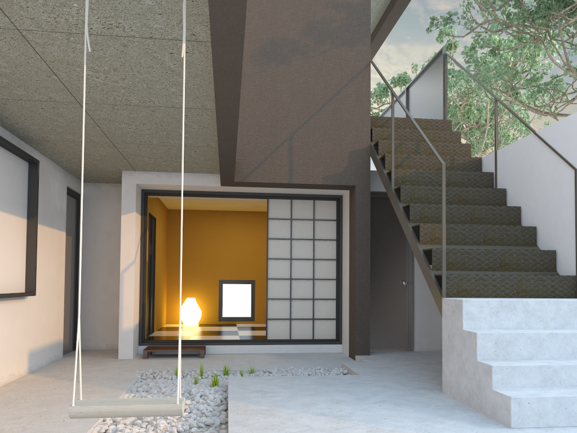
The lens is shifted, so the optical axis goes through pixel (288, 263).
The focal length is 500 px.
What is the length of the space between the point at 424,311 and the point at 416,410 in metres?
3.05

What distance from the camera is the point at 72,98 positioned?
3.50 meters

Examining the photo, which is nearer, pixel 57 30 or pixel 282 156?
pixel 57 30

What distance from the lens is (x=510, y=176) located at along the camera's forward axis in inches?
196

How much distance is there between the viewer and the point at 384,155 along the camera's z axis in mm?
5453

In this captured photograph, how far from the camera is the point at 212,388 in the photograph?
422 cm

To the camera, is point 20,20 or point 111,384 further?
point 111,384

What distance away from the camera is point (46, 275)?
5.25m

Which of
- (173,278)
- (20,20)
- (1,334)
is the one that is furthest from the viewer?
(173,278)

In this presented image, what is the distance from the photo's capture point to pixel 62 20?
245 centimetres

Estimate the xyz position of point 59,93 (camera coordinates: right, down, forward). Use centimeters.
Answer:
(-158, -117, 342)

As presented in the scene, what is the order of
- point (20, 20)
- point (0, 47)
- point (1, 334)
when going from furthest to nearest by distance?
point (1, 334)
point (0, 47)
point (20, 20)

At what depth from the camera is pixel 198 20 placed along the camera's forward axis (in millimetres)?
2445

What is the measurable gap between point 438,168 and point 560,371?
2.87 meters

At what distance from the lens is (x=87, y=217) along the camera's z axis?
6532 mm

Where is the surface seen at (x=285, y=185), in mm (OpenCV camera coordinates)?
(-37, -919, 5882)

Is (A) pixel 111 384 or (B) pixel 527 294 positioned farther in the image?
(A) pixel 111 384

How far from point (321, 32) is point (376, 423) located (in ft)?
15.3

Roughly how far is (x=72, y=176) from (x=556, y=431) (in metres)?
5.67

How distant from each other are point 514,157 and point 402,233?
5.67 feet

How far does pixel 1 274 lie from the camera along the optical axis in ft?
13.6

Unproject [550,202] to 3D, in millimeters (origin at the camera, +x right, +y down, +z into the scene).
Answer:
(2295, -537, 4352)

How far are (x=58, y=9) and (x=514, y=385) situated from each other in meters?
3.29
